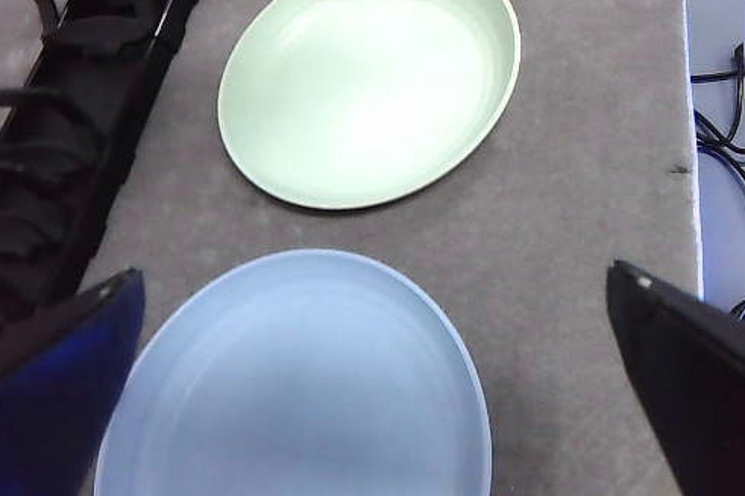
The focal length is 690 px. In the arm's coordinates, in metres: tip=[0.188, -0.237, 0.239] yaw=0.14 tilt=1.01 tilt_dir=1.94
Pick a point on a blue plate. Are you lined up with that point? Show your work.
Blue plate: pixel (293, 389)
Spot straight below the gripper: (551, 481)
Gap right in the image ≈ -0.123 m
Gap up in the image ≈ 0.050 m
Image right, in the arm's axes = (cos(yaw), sin(yaw)) = (cos(0.14), sin(0.14)) = (0.990, 0.140)
Image up, in the arm's axes = (-sin(yaw), cos(yaw)) = (-0.140, 0.990)
Move = gap right * image right + gap up * image up = -0.123 * (0.990, 0.140) + 0.050 * (-0.140, 0.990) = (-0.129, 0.032) m
Goal = tip + move = (0.188, -0.237) + (-0.129, 0.032) = (0.059, -0.205) m
Length of the move = sqrt((-0.129)^2 + 0.032^2) = 0.133 m
Lined up (within 0.02 m)? 0.133 >= 0.02, so no
